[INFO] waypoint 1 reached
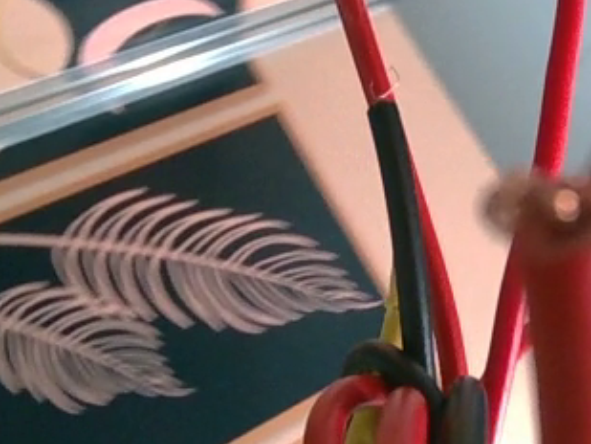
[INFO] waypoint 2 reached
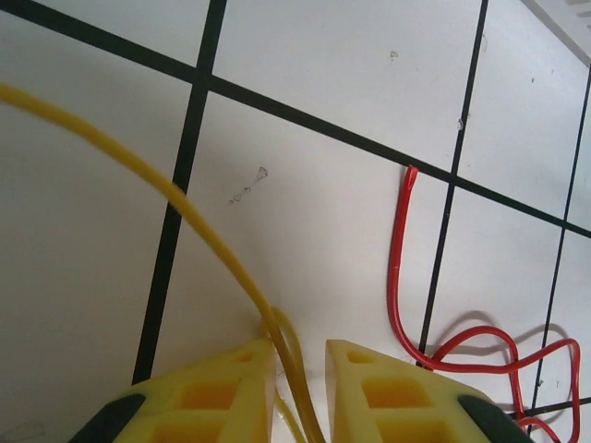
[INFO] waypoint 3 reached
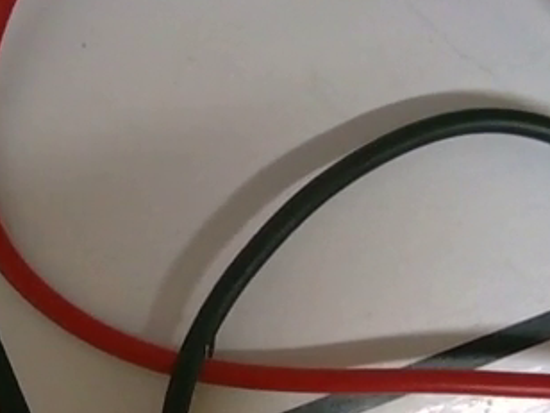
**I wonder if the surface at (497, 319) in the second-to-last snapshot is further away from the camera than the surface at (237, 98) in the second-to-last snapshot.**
Yes.

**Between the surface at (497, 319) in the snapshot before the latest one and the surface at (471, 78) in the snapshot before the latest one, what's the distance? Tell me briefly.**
Around 10.4 cm, point to point.

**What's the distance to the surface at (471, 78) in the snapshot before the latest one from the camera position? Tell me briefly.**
Depth: 14.0 cm.

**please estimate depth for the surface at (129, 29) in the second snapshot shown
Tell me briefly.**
The surface at (129, 29) in the second snapshot shown sits about 7.8 cm away.

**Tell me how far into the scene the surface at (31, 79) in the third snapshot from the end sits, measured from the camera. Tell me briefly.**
Maybe 82.4 cm.

